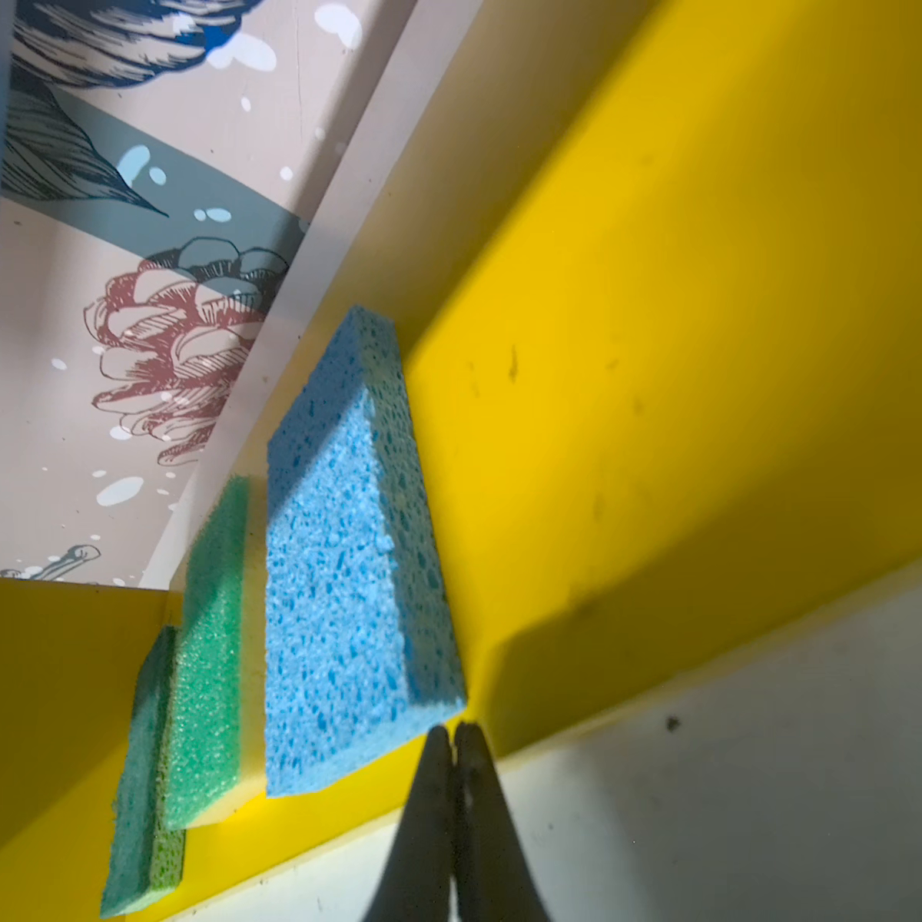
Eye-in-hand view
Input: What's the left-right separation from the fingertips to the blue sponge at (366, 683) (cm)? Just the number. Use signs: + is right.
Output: -1.9
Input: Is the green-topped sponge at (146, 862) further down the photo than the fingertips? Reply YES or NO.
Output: YES
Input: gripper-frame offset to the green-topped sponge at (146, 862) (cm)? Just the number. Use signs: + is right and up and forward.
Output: -13.7, -16.6, 6.7
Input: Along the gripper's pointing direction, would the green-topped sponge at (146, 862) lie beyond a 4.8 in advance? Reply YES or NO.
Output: NO
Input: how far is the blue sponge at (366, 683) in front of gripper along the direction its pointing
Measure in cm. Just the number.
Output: 1.6
